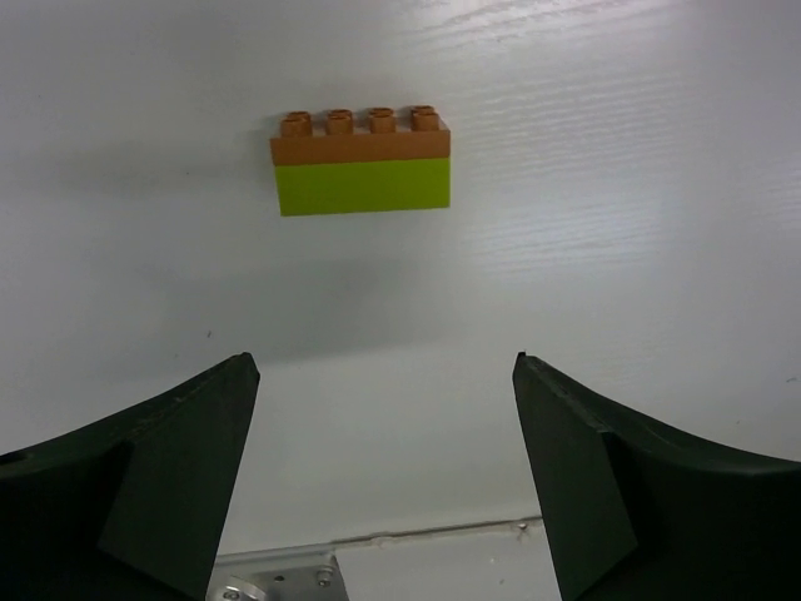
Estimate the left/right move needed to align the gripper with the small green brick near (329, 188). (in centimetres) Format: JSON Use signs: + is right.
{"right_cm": -2.0}
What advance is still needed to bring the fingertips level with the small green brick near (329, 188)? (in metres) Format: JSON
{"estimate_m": 0.065}
